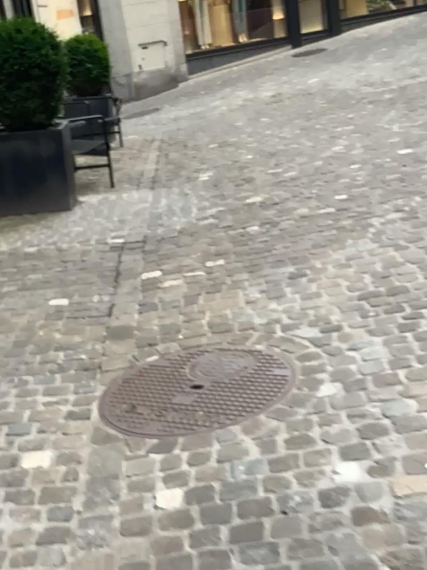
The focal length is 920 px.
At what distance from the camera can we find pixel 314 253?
4.40 metres

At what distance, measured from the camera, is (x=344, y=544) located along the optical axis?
2.21m

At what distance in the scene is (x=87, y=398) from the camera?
10.8 ft

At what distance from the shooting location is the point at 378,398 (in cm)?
288

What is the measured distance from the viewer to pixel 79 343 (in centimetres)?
381

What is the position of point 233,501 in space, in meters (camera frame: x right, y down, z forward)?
(0.05, 0.59, 2.49)

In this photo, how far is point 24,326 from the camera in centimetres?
408

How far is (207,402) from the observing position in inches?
122

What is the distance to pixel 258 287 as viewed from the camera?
4108 mm

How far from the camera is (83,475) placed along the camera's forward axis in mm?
2750

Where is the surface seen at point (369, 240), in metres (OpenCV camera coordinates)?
(0.74, -0.21, 4.41)
